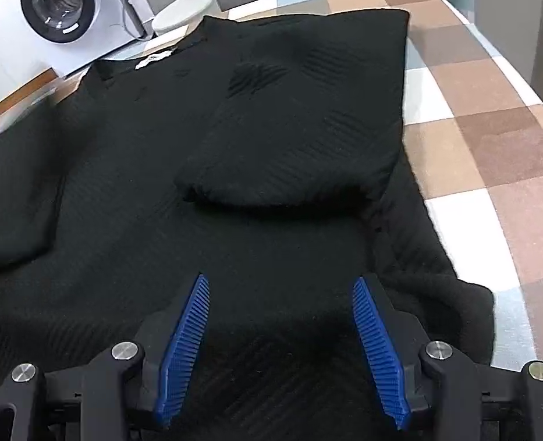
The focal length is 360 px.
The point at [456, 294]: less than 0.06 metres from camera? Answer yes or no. no
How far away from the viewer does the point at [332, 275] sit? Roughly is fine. about 18 centimetres
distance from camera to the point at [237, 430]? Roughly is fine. about 15 centimetres
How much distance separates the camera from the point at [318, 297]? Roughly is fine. about 18 centimetres
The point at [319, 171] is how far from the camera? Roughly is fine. about 21 centimetres
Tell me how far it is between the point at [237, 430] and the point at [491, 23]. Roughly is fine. about 94 centimetres
